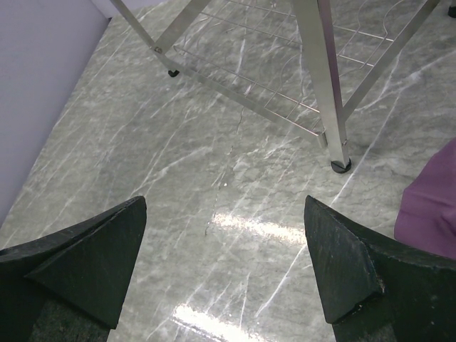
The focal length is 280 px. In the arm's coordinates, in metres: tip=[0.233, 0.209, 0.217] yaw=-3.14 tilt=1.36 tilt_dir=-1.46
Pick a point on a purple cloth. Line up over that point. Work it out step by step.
Purple cloth: at (425, 227)
Going straight down, the gripper lands at: (309, 259)
Error right in the image ≈ 0.118 m
Error up in the image ≈ 0.021 m
Image right, in the arm's axes = (cos(yaw), sin(yaw)) = (cos(-3.14), sin(-3.14)) = (-1.000, -0.002)
Image up, in the arm's axes = (-sin(yaw), cos(yaw)) = (0.002, -1.000)
Move = error right · image right + error up · image up = 0.118 · (-1.000, -0.002) + 0.021 · (0.002, -1.000) = (-0.118, -0.021) m
New position = tip + move = (0.233, 0.209) + (-0.118, -0.021) = (0.115, 0.188) m
Distance to move = √((-0.118)² + (-0.021)²) = 0.120 m
Lined up already (within 0.02 m)? 0.120 ≥ 0.02, so no
